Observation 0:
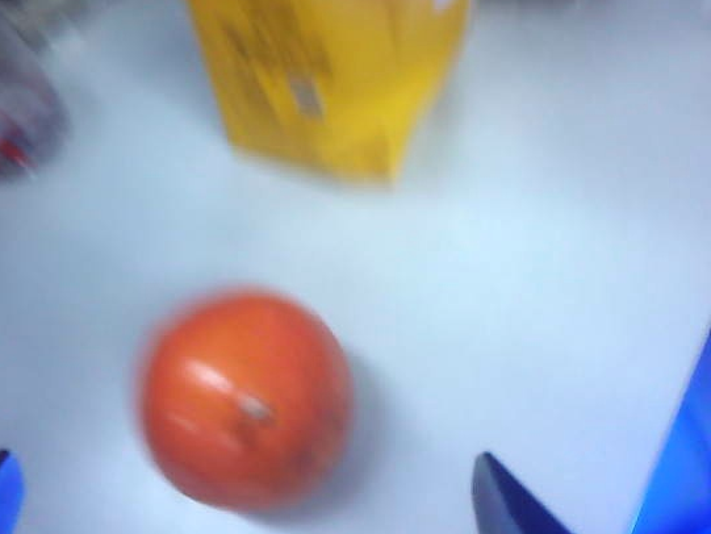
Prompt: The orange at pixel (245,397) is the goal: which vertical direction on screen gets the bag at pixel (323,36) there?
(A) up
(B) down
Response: B

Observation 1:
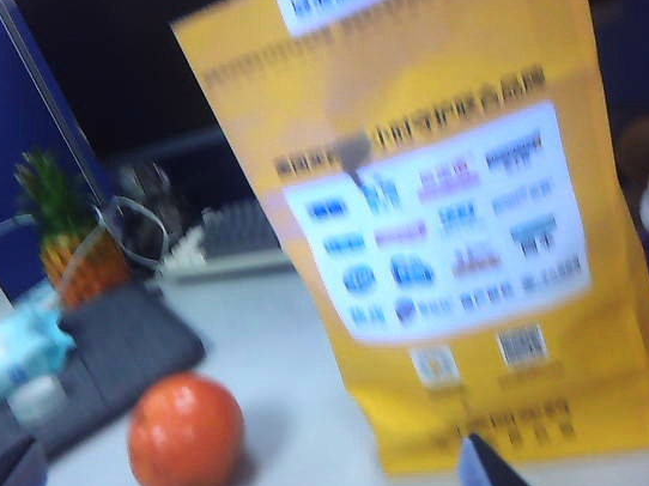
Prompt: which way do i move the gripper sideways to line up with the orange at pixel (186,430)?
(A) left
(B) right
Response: A

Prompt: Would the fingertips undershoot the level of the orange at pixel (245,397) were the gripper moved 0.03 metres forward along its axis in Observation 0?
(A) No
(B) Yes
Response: B

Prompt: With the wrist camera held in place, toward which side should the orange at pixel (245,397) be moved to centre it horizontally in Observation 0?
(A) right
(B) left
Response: A

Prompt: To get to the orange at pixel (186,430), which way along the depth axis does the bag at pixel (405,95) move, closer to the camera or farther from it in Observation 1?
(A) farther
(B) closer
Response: A

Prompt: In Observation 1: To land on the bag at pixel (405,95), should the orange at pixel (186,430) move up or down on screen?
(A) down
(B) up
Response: B

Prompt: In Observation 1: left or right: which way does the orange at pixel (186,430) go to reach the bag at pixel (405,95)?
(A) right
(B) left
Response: A

